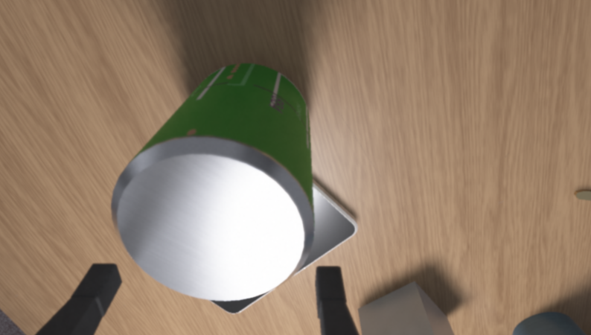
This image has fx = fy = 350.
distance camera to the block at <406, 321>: 26.4 cm
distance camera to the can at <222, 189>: 11.4 cm
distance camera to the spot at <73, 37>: 19.7 cm
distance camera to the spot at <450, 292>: 29.1 cm
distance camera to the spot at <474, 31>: 19.3 cm
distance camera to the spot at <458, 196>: 24.5 cm
